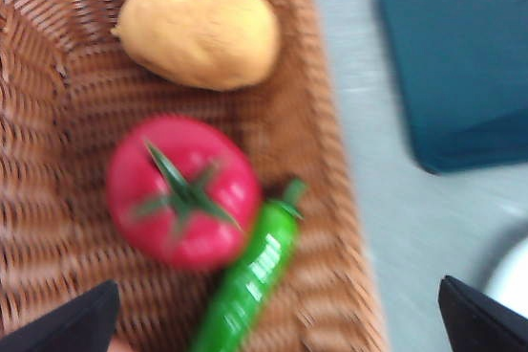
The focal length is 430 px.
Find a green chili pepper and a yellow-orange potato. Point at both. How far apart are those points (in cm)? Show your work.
Green chili pepper: at (241, 305), depth ≈ 24.5 cm
Yellow-orange potato: at (200, 29), depth ≈ 24.3 cm
Offset in the image plane ≈ 15.7 cm
Depth offset = 24.5 - 24.3 = 0.2 cm
Straight-line distance = √(offset in the image plane² + depth offset²) = √(15.7² + 0.2²) = 15.7 cm
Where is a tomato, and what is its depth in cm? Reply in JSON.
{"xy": [183, 192], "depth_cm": 21.5}
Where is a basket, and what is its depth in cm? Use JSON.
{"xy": [35, 139], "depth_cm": 25.1}
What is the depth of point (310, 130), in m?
0.260
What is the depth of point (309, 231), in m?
0.263
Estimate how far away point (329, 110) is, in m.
0.255
